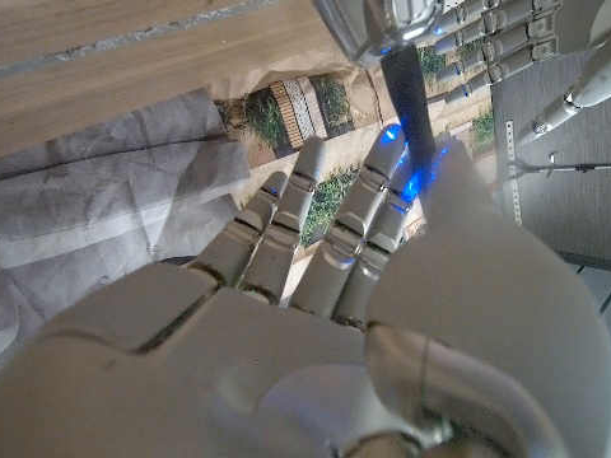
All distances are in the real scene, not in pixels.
As the crow flies, the spot at (185, 256) to the spot at (51, 110) is twenty-eight centimetres.
The spot at (40, 136) appears at a camera distance of forty centimetres.
The distance from the spot at (130, 225) to the spot at (206, 224) is twelve centimetres.
Looking at the spot at (140, 34) and the spot at (206, 224), what sits nearer the lens is the spot at (140, 34).
